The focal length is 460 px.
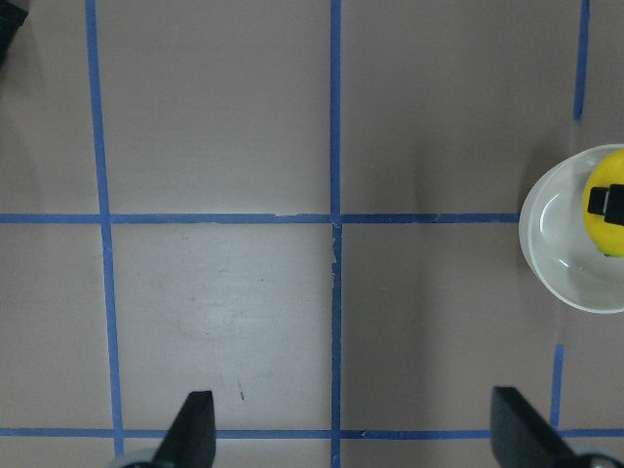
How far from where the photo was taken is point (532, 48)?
1.446 feet

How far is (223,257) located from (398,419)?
263mm

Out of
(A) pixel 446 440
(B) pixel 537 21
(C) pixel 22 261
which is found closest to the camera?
(B) pixel 537 21

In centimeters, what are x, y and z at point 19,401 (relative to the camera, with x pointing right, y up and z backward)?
(-33.3, -18.7, -50.3)

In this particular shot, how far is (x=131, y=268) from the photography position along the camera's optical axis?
48.0 centimetres

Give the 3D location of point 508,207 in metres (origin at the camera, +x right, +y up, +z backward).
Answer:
(0.194, 0.027, -0.469)

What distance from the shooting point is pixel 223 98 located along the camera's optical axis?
17.68 inches

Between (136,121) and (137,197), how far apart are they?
0.249ft

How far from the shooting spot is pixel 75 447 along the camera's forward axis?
1.690 feet

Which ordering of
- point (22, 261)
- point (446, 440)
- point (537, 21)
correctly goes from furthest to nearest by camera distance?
point (446, 440)
point (22, 261)
point (537, 21)

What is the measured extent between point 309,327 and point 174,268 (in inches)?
6.15

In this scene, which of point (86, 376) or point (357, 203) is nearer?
point (357, 203)

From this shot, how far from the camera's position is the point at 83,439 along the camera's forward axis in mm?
512

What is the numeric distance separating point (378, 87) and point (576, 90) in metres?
0.20

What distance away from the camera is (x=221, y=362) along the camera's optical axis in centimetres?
49.6

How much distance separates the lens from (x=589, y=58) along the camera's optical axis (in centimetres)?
44.2

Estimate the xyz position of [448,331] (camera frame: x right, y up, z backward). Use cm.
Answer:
(13.8, -10.6, -49.1)

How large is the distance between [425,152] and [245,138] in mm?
182

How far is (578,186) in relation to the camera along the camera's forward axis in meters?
0.45

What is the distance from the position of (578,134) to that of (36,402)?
643 mm

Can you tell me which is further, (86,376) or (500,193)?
(86,376)

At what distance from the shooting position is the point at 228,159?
0.46m
